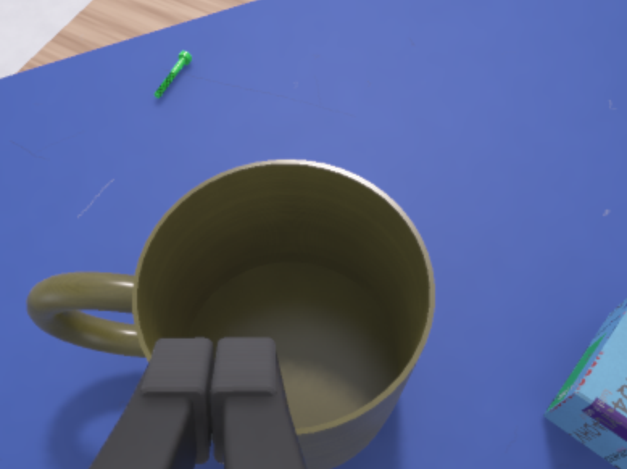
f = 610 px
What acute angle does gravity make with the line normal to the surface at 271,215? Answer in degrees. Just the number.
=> 90
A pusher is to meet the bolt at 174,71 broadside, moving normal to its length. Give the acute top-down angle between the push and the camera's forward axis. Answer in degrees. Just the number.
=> 66
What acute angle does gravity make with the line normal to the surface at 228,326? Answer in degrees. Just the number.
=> 0
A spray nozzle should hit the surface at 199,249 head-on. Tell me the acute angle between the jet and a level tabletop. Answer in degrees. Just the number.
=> 1
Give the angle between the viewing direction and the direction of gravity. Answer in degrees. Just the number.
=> 30
